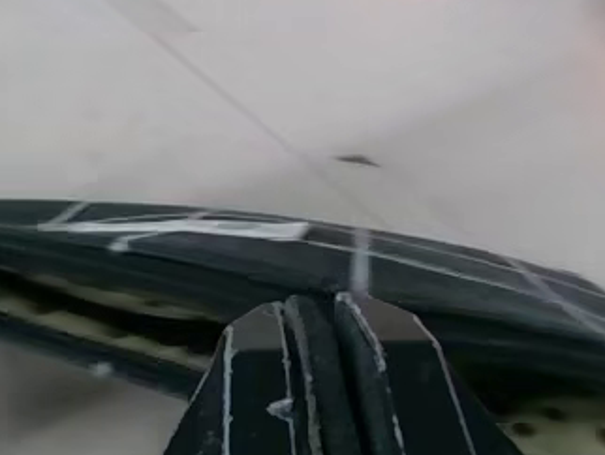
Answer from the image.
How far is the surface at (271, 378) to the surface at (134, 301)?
Approx. 6.1 centimeters
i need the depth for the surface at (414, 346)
Approx. 7.6 centimeters
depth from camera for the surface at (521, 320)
Approx. 11.9 centimeters
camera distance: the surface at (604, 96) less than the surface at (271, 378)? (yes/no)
No
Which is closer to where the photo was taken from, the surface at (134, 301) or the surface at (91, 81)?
The surface at (134, 301)
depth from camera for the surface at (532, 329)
Approx. 11.8 centimeters
